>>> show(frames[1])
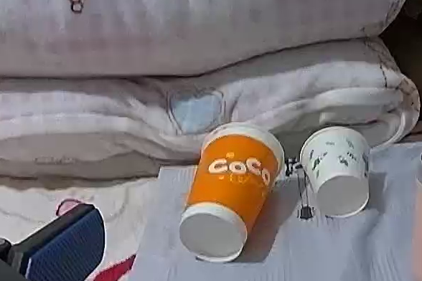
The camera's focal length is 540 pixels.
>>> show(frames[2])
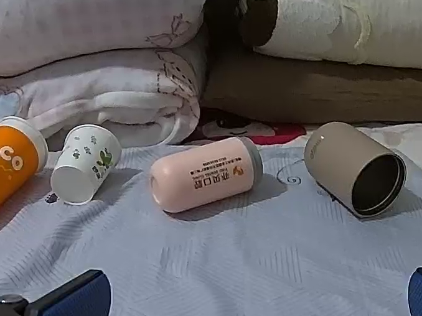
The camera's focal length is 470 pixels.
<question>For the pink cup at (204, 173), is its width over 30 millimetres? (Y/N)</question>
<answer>Y</answer>
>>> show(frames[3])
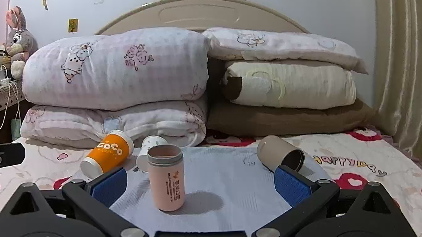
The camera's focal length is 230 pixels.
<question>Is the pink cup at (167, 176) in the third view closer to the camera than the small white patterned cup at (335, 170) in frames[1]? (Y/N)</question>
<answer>Y</answer>
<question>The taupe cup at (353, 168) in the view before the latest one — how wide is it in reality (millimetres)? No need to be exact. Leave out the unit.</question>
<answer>78</answer>
